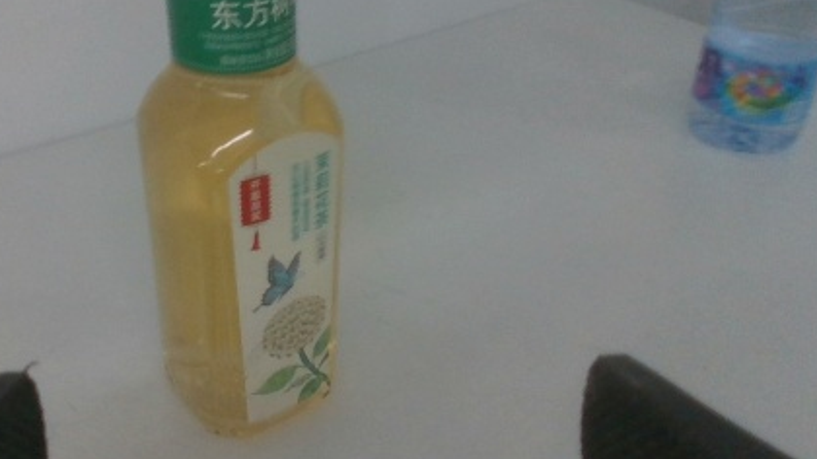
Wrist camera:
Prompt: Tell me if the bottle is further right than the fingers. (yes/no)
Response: no

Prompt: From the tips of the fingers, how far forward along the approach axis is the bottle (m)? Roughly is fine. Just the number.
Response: 0.16

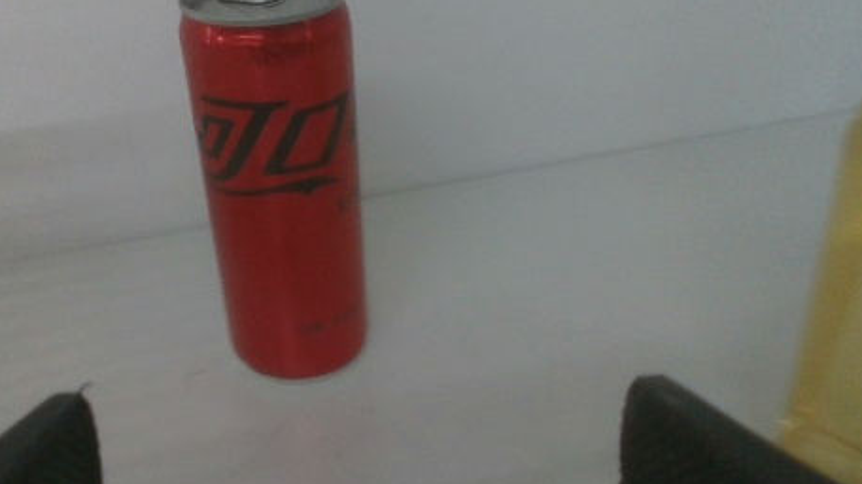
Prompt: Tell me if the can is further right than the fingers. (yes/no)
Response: no

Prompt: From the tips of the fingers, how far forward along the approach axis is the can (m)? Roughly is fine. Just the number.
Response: 0.16

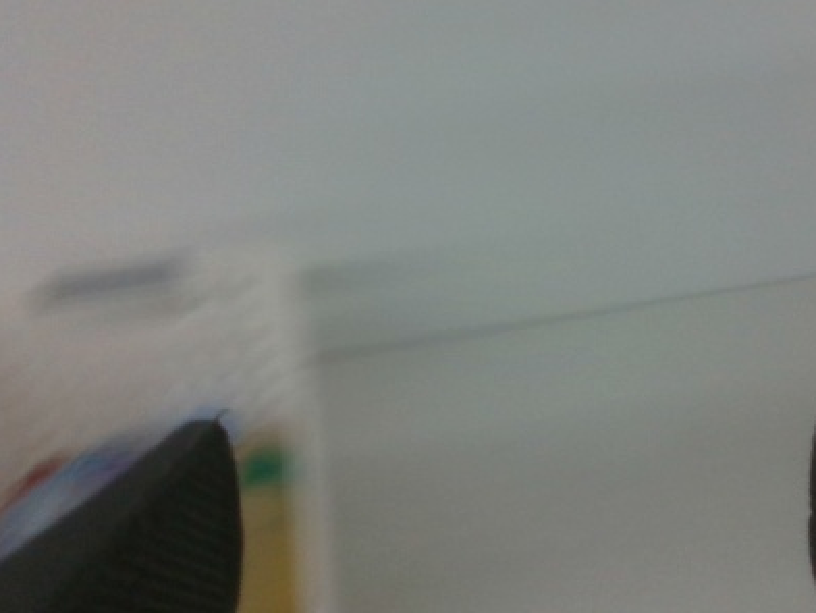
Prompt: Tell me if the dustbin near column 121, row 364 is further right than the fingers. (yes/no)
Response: no

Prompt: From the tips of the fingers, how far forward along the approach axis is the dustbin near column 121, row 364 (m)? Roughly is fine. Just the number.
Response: 0.35

